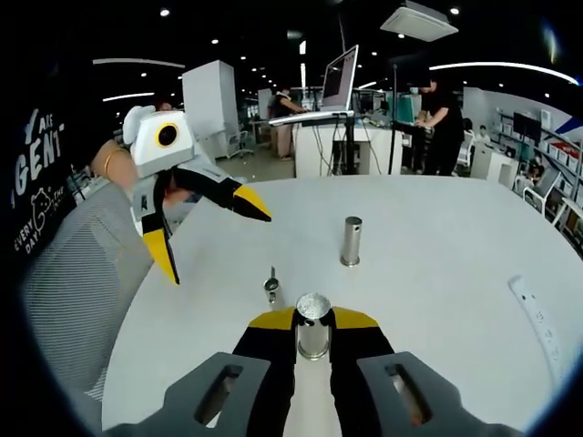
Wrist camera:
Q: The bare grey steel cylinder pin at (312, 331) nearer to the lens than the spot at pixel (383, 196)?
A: yes
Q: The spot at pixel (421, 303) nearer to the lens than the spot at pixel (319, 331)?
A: no
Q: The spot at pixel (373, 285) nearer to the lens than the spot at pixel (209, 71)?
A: yes
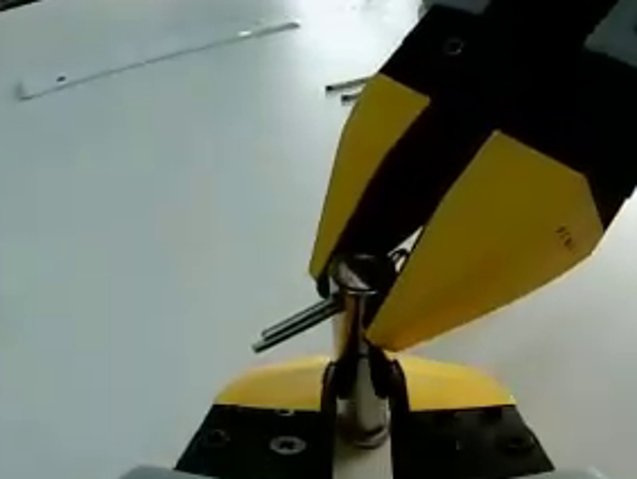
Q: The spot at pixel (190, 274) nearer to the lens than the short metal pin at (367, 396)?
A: no
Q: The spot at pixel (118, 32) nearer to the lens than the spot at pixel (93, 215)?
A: no
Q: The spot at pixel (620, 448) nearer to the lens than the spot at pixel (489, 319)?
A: yes
